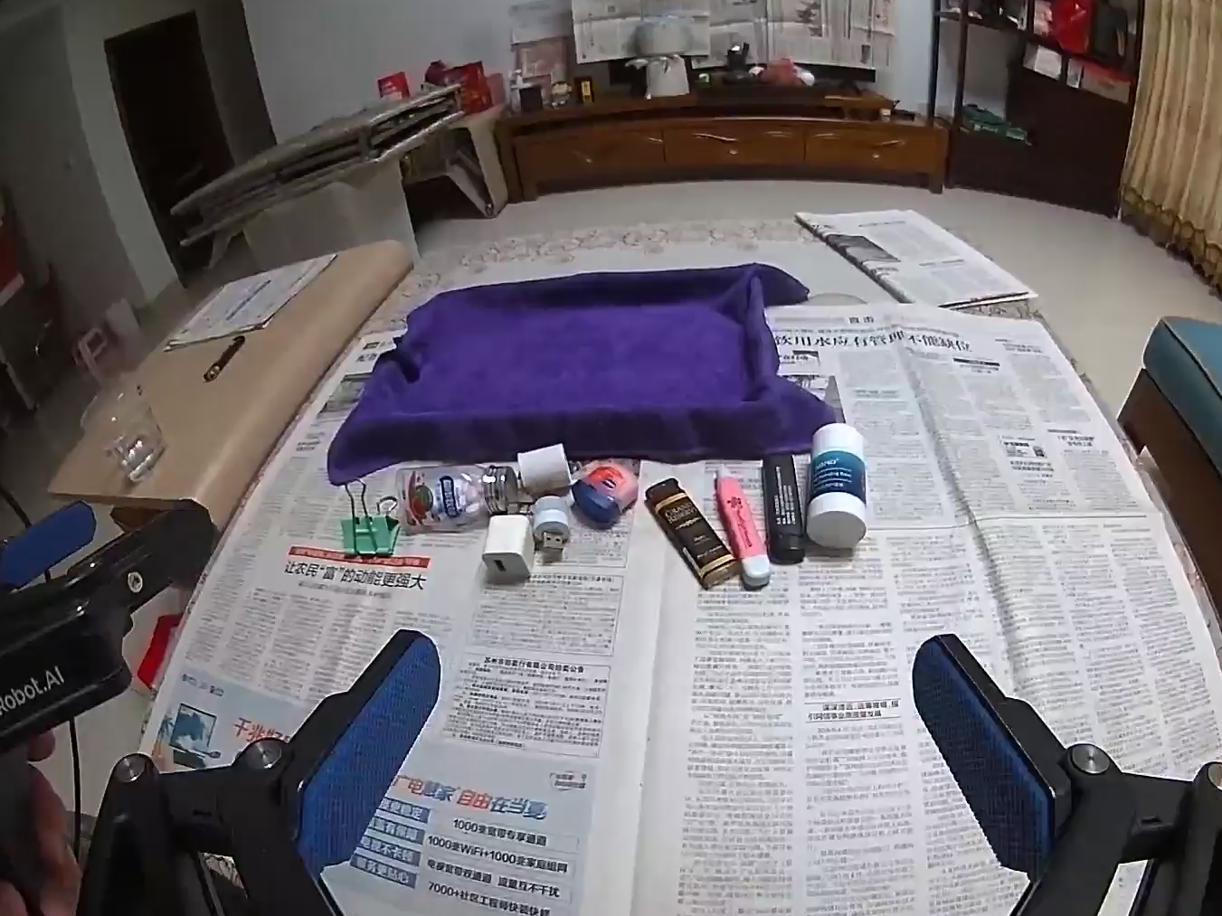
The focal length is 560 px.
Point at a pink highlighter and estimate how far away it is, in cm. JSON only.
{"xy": [738, 518], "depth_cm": 33.4}
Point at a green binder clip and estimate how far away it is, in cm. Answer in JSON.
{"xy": [366, 535], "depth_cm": 34.7}
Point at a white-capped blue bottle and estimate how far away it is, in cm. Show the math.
Pixel: (838, 466)
Edge pixels: (809, 486), (865, 486)
Size in pixels = 865 − 809 = 56 px
True size ≈ 3.4 cm
Distance = focal length × true size ÷ size in pixels = 560 × 3.4 ÷ 56 = 34.0 cm
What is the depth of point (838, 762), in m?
0.240
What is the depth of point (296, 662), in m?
0.289
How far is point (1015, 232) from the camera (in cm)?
170.1
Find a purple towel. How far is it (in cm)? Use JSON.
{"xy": [608, 363], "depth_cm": 46.5}
